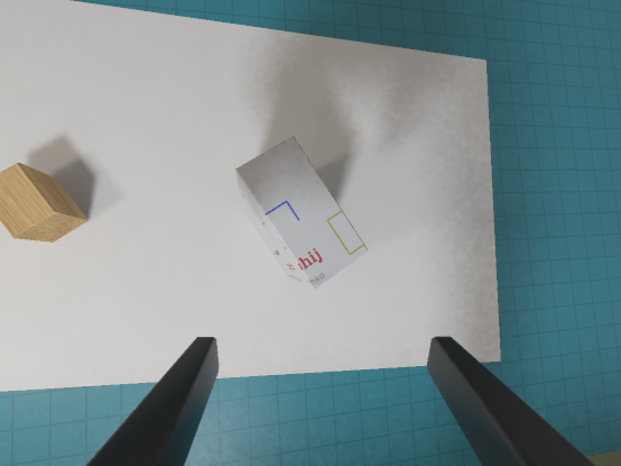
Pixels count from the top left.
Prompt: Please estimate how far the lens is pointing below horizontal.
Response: 77°.

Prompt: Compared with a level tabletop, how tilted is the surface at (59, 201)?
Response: 90°.

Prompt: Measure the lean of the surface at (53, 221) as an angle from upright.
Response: 1°.

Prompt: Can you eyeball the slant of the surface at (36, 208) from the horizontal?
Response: 0°.

